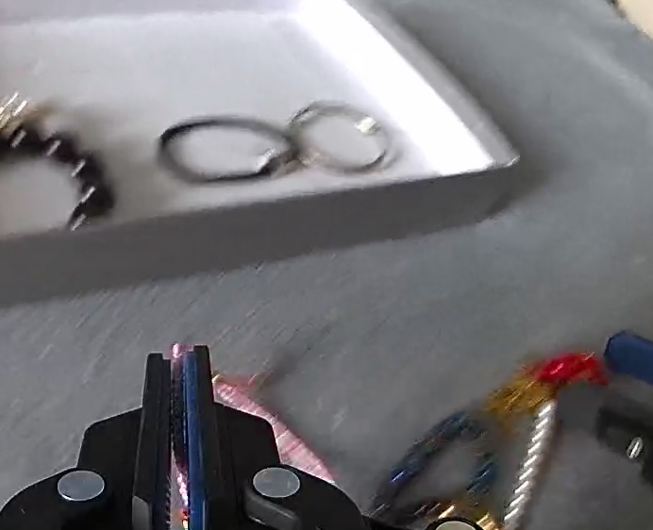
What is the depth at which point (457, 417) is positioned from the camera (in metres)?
0.20

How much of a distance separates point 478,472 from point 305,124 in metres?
0.18

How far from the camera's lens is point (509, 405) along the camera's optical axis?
211mm

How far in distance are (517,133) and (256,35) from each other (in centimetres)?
17.6

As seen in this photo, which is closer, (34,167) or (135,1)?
(34,167)

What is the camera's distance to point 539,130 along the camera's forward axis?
37.3 cm

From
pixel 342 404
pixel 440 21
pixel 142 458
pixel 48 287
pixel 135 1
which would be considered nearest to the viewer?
pixel 142 458

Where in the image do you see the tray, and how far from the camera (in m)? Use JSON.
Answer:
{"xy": [142, 266], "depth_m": 0.178}

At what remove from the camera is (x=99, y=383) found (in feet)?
0.53

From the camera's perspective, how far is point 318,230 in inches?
8.28

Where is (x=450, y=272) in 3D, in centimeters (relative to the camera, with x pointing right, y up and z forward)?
(5.4, -0.3, 24.7)

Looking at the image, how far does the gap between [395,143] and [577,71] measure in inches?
12.22

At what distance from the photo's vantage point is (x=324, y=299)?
8.37 inches

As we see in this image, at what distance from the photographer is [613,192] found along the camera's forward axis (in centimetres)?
35.7

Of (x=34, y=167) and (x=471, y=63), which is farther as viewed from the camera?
(x=471, y=63)

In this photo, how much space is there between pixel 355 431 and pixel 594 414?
3.62 inches

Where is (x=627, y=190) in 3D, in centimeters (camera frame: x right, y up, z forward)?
(21.4, 4.6, 36.7)

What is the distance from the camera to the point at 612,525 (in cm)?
19.1
